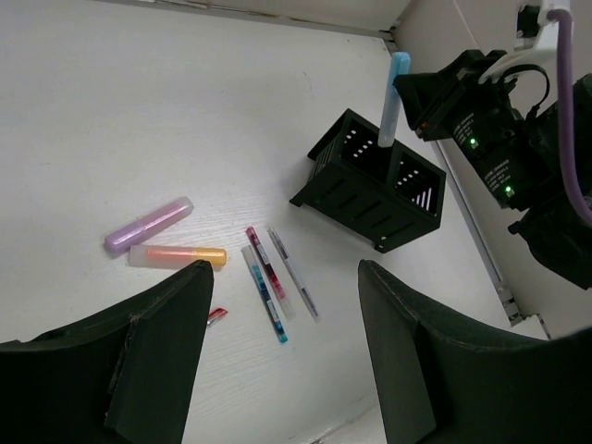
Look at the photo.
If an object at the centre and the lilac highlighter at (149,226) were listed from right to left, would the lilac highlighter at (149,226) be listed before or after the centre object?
after
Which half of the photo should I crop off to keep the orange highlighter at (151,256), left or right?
right
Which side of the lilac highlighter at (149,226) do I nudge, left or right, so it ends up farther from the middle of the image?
right
